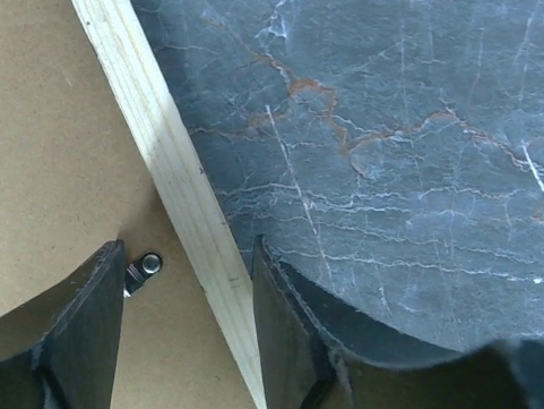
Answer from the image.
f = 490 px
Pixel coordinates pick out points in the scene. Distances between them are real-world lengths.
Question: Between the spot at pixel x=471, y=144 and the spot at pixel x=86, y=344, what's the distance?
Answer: About 14.2 cm

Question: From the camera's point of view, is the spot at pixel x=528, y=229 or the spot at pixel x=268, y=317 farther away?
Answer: The spot at pixel x=528, y=229

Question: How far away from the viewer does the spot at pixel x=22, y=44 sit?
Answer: About 14.0 cm

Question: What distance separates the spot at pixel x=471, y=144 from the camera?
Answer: About 17.7 cm

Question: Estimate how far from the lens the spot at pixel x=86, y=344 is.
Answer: About 9.1 cm

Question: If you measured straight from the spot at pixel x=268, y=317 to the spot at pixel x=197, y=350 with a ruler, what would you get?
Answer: About 6.3 cm

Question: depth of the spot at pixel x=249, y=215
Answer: About 16.6 cm

